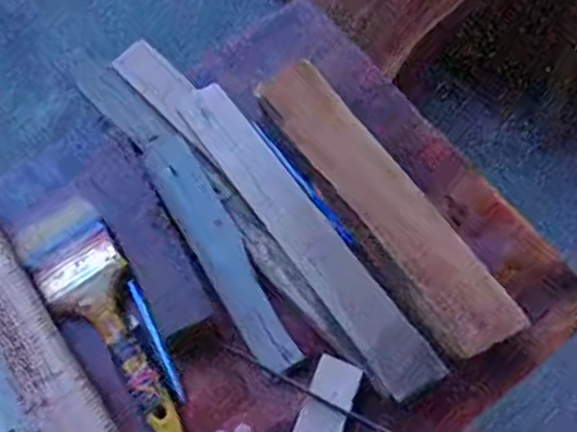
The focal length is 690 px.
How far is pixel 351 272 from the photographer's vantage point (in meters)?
0.531

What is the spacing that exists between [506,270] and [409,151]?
0.420 ft

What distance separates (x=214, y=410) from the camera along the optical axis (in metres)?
0.502

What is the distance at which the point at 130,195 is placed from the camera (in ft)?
1.813

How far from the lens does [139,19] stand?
0.610 meters

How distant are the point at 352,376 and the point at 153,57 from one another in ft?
1.062

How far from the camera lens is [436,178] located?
59.9 cm

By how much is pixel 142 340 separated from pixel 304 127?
8.36 inches

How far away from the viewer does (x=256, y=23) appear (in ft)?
1.983

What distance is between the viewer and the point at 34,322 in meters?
0.496

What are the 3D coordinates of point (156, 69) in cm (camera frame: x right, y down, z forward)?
(-11.6, -12.9, 60.2)

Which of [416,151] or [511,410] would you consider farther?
[416,151]

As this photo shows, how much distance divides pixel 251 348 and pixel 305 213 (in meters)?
0.114

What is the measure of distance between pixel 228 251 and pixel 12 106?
23.7 centimetres

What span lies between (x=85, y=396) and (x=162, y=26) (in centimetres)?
32.8

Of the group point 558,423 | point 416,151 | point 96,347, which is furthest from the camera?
point 416,151

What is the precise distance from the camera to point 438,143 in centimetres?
58.9

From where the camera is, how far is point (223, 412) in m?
0.502

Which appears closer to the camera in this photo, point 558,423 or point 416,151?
point 558,423

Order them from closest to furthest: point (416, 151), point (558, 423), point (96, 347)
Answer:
point (558, 423) → point (96, 347) → point (416, 151)

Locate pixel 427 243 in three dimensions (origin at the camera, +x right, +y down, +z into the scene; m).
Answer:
(0.105, 0.021, 0.524)

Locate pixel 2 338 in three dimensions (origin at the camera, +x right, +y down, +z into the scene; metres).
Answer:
(-0.207, 0.089, 0.492)

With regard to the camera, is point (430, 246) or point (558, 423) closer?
point (558, 423)
